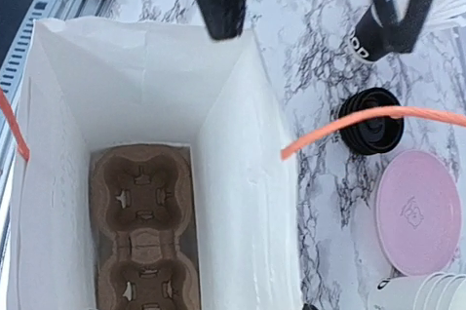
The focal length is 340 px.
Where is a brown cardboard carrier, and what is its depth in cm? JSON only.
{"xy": [142, 245], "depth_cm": 34.0}
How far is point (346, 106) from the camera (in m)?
0.430
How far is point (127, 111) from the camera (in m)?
0.278
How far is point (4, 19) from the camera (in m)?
0.425
